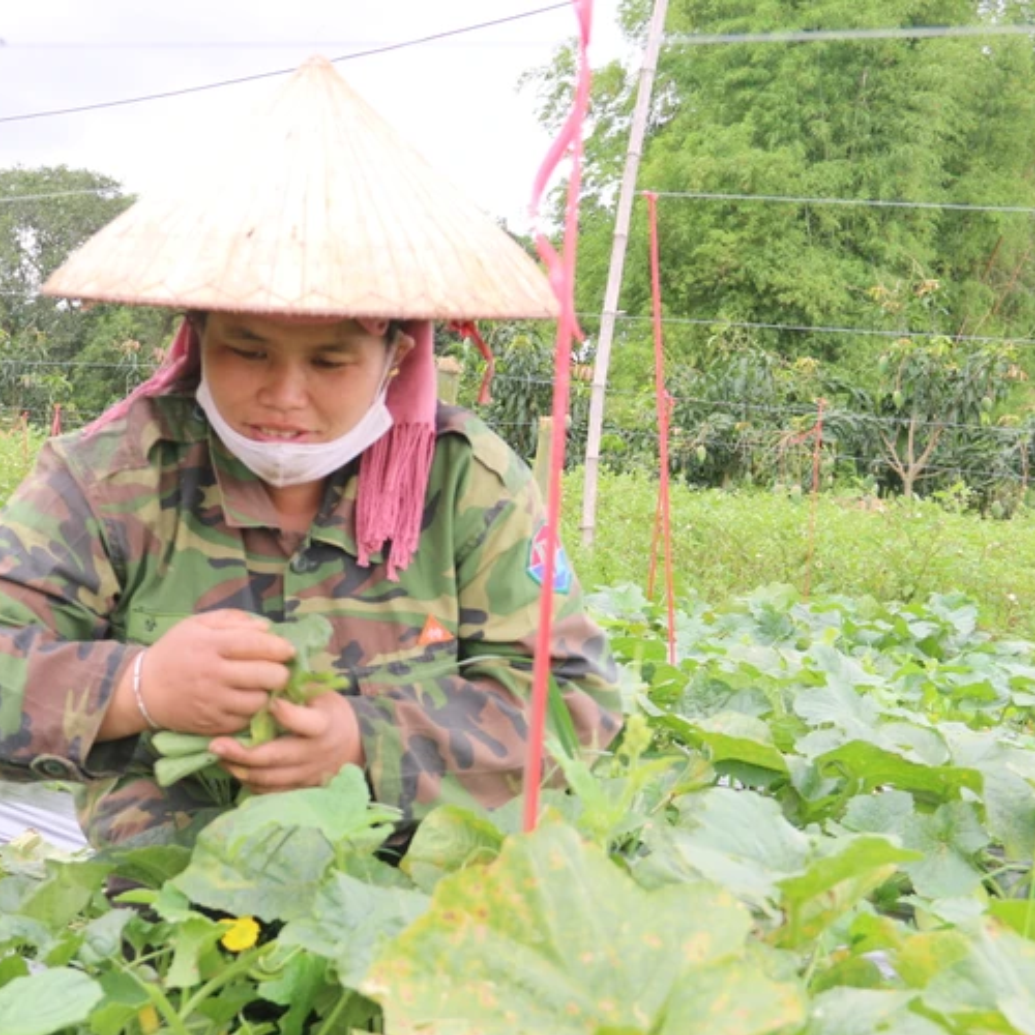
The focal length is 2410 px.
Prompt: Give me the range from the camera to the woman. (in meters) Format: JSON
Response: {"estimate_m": 2.20}

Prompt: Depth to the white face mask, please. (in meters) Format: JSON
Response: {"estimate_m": 2.09}

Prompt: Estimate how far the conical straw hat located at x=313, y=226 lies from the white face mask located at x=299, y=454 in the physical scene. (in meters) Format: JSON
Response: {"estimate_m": 0.27}

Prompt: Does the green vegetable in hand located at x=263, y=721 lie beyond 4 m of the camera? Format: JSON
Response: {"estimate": false}

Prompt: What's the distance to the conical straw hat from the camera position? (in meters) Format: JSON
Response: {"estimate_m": 1.88}

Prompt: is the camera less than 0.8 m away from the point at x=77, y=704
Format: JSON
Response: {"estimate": false}

